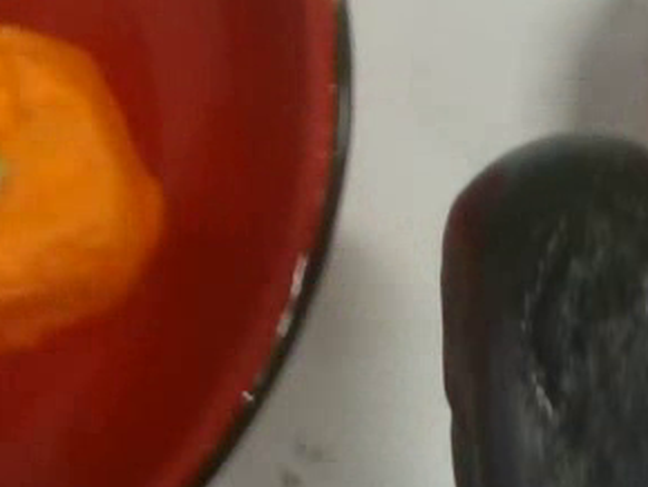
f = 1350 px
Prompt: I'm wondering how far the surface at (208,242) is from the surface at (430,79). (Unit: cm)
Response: Roughly 6.2 centimeters.

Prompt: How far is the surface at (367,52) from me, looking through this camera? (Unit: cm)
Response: It's about 30.0 centimeters away.

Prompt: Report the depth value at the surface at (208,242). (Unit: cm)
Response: Roughly 27.9 centimeters.

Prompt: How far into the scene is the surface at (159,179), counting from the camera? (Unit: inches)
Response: That's 11.2 inches.

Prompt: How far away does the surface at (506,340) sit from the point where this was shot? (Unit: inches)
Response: Estimated at 5.9 inches.

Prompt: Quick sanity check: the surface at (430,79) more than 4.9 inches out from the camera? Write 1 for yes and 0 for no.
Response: 1

